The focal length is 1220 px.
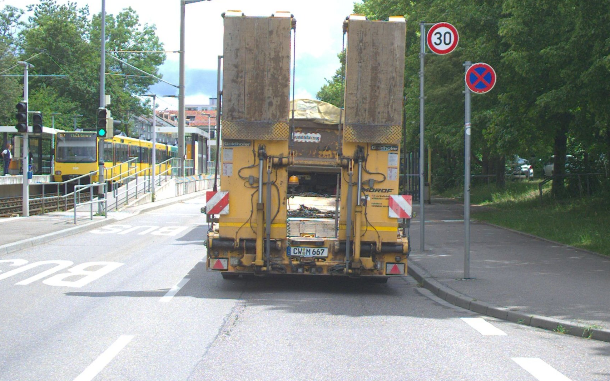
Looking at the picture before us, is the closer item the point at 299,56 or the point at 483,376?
the point at 483,376

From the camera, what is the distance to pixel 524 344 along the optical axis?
1146 cm

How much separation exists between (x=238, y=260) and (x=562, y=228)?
1526 cm

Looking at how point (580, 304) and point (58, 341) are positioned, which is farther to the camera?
point (580, 304)

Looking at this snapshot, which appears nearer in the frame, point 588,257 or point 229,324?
point 229,324

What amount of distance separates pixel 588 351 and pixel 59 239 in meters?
14.8

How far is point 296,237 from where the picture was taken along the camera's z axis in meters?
14.5

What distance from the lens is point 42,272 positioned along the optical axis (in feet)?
57.3

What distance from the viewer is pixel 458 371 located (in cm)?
985

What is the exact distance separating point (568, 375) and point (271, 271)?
5.25m

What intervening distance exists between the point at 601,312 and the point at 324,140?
41.9ft

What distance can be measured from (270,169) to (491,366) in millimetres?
4942

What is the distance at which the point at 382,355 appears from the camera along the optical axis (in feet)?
34.8

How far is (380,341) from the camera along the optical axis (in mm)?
11433

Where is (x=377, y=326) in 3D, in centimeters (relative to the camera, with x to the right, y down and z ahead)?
(75, 139, 1261)

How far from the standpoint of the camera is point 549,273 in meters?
18.2

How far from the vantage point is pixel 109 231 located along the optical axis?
28048mm

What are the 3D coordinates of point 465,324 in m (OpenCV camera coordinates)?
(1.71, 1.42, 13.08)

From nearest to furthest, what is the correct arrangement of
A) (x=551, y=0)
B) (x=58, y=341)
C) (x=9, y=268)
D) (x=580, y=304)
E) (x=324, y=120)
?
(x=58, y=341) → (x=580, y=304) → (x=9, y=268) → (x=551, y=0) → (x=324, y=120)

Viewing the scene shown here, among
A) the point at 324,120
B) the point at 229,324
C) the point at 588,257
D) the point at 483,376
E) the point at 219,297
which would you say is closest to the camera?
the point at 483,376

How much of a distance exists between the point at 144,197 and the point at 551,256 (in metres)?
23.9

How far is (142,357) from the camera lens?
33.2 ft

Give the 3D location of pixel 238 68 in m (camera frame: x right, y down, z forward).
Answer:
(-0.77, -1.41, 14.17)
